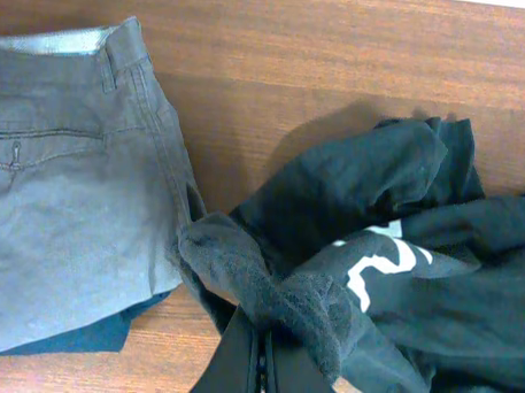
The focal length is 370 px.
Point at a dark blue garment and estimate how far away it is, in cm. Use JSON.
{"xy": [98, 337], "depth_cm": 32.0}
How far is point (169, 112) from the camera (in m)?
0.35
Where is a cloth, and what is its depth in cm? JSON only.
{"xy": [47, 186], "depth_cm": 29.5}
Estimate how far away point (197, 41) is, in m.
0.44
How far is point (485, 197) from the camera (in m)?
0.42
